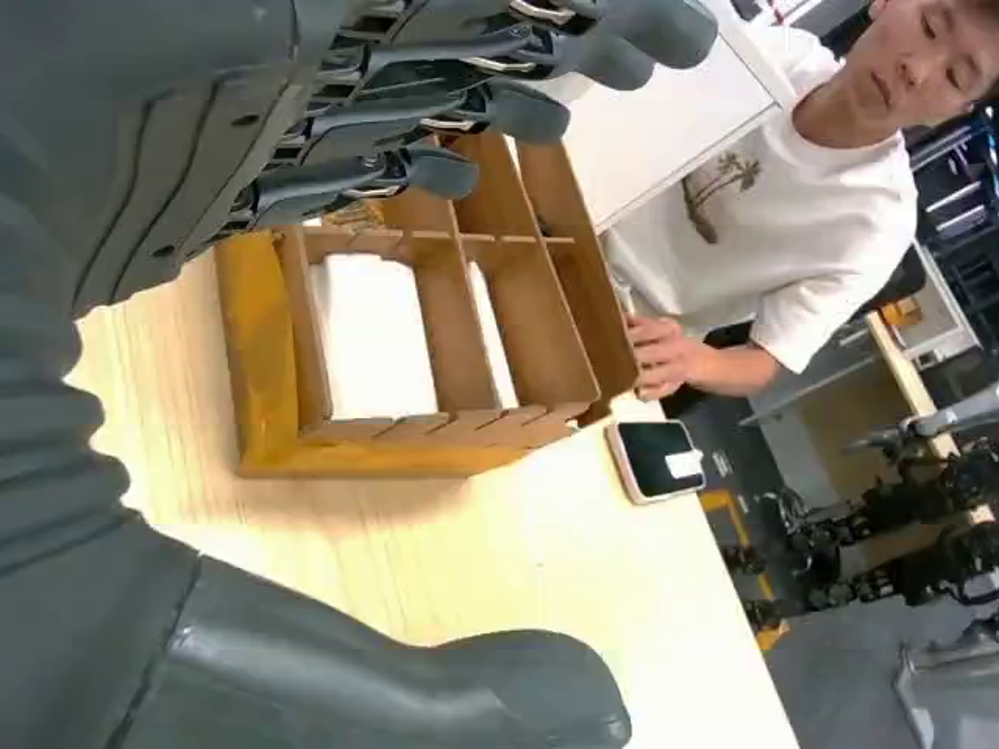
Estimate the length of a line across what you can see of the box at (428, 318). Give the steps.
True span ≈ 20.4 cm
Endpoints: (233, 386), (601, 260)
Apparent span = sqrt((601 - 233)^2 + (386 - 260)^2) = 389 px
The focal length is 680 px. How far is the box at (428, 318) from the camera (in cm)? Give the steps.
Depth = focal length * true span / apparent span = 680 * 20.4 / 389 = 35.7 cm
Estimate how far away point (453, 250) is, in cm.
35.1
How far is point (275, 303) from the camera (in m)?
0.312
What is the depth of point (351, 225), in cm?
31.9
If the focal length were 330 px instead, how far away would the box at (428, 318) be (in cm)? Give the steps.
Depth = focal length * true span / apparent span = 330 * 20.4 / 389 = 17.3 cm
